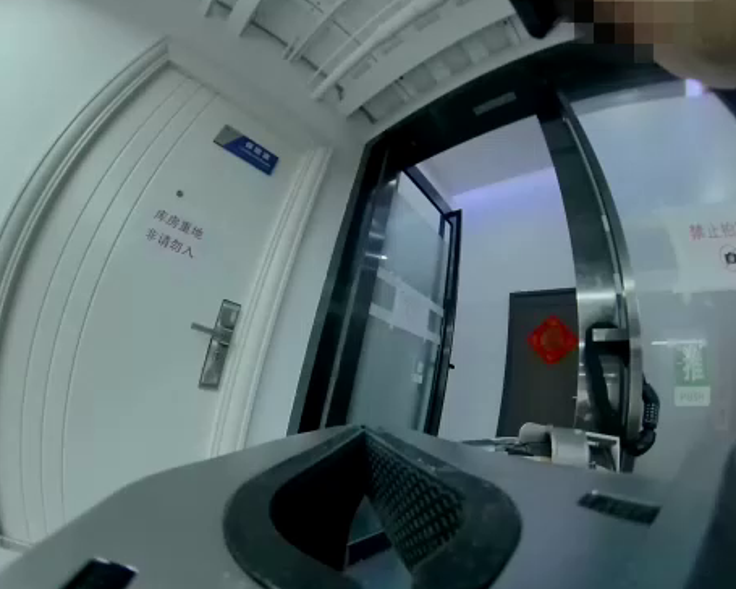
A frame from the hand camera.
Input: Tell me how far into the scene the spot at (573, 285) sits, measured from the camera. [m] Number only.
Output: 3.26
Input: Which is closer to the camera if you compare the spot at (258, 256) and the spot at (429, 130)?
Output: spot at (258, 256)
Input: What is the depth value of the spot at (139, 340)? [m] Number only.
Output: 0.58
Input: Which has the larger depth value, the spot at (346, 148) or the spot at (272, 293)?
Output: spot at (346, 148)
